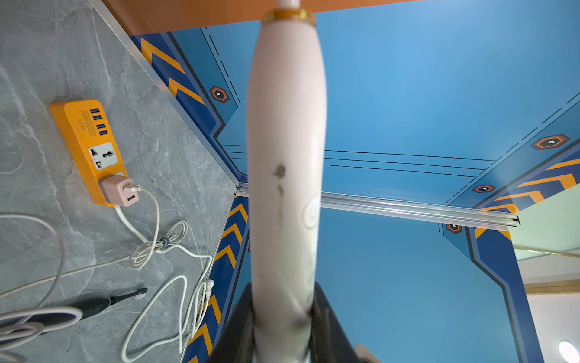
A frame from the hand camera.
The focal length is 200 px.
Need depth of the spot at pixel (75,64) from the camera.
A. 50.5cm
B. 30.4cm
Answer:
B.
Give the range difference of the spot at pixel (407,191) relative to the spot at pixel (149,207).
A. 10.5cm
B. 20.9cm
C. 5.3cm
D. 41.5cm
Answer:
B.
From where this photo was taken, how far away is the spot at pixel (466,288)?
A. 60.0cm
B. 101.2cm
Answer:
A.
